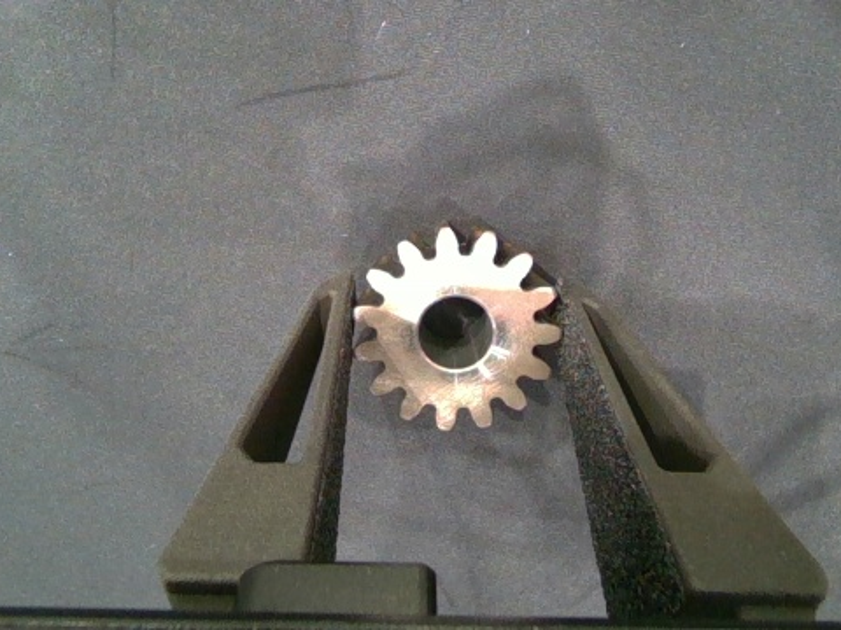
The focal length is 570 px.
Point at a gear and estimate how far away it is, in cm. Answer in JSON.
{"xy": [452, 322], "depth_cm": 12.9}
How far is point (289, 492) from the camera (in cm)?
7.1
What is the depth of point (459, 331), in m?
0.129
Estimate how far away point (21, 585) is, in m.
0.158
